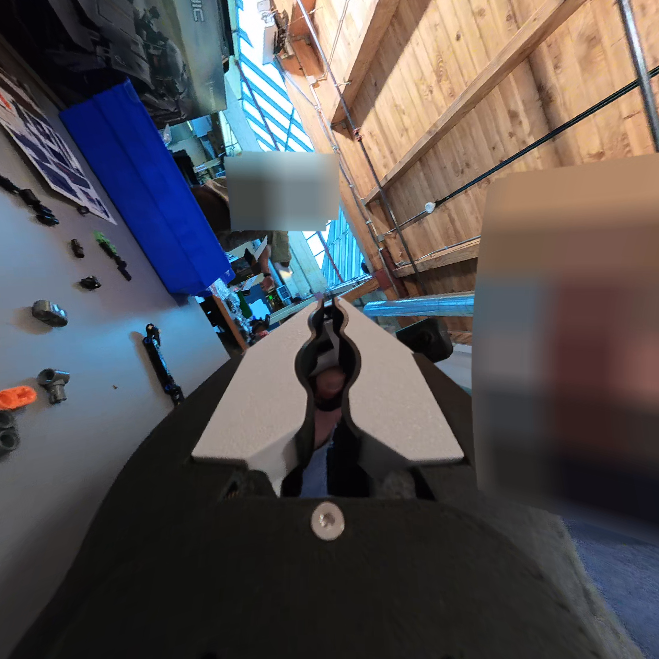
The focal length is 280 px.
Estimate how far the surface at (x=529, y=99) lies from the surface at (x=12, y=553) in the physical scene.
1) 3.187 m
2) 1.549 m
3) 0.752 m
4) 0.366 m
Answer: 1) 3.187 m
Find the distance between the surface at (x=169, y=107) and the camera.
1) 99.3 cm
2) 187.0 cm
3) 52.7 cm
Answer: 3) 52.7 cm
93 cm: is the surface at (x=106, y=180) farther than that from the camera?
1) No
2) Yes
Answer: 1) No
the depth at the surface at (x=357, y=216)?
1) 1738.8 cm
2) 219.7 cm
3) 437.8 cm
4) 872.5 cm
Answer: 3) 437.8 cm
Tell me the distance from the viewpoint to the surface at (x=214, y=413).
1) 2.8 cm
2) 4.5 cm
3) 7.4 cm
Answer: 3) 7.4 cm
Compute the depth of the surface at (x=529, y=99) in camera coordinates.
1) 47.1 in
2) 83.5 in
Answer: 2) 83.5 in
